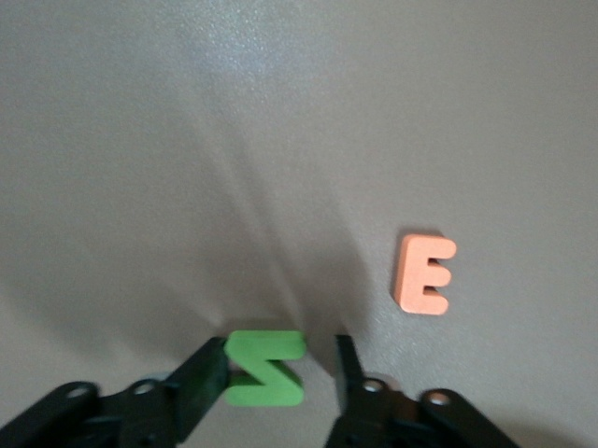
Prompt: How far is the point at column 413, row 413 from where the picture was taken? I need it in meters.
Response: About 0.110 meters.

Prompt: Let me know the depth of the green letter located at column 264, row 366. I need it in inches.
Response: Somewhere near 5.6 inches.

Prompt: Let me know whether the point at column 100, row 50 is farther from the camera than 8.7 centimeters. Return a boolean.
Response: True

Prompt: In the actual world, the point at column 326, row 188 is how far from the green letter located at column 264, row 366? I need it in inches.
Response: Close to 3.0 inches.

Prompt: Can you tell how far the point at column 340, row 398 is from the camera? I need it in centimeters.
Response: Roughly 13.8 centimeters.

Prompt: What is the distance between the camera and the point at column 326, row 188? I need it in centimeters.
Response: It's roughly 14.6 centimeters from the lens.

